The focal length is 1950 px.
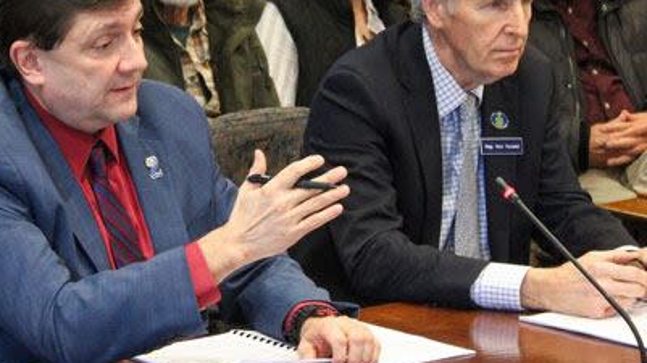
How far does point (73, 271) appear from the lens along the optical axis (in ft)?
8.78

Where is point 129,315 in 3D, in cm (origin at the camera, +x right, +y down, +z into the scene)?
(-25, 17, 254)

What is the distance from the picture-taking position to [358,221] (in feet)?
10.5

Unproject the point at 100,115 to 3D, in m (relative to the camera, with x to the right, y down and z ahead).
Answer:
(-0.31, -0.09, 2.72)

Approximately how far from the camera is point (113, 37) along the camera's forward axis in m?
2.73

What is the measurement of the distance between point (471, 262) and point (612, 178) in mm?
1839

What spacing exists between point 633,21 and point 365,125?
187 centimetres

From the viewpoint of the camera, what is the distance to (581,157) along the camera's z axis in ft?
15.5

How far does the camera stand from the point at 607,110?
4.93 meters

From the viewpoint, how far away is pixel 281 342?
277cm

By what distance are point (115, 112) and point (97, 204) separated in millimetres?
146

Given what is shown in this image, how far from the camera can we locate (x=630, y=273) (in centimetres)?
300

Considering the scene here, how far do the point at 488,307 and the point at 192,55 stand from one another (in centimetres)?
170

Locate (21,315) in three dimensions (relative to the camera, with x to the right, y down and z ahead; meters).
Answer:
(-0.40, 0.18, 2.55)

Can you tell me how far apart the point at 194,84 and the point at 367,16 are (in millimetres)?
559

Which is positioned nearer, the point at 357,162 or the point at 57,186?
the point at 57,186

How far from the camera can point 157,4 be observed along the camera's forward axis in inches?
178

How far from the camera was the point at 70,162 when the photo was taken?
108 inches

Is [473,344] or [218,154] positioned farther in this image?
[218,154]

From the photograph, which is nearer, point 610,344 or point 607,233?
point 610,344

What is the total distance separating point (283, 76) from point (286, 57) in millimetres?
48
